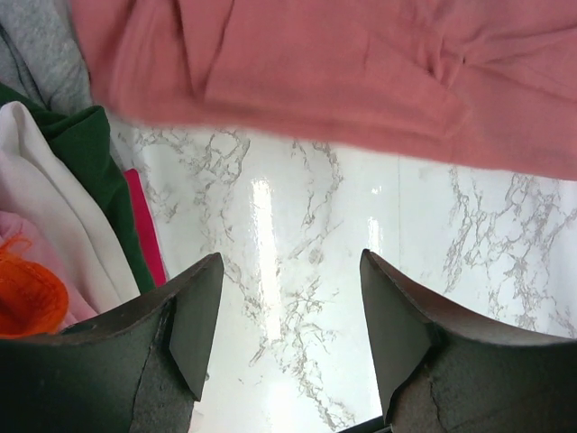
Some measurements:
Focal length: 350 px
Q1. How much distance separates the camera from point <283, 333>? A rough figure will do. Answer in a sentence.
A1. It's roughly 278 mm from the lens.

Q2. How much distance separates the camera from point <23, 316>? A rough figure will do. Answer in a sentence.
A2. It's roughly 118 mm from the lens.

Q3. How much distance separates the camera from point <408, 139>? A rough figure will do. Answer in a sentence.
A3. It's roughly 288 mm from the lens.

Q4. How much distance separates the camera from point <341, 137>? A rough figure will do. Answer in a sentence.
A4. It's roughly 267 mm from the lens.

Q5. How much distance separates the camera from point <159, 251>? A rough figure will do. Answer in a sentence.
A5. It's roughly 224 mm from the lens.

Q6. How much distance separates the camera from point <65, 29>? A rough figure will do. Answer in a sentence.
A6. It's roughly 183 mm from the lens.

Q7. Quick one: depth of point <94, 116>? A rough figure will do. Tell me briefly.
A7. Looks like 163 mm.

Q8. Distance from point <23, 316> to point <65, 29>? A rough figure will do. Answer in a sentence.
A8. The distance is about 150 mm.

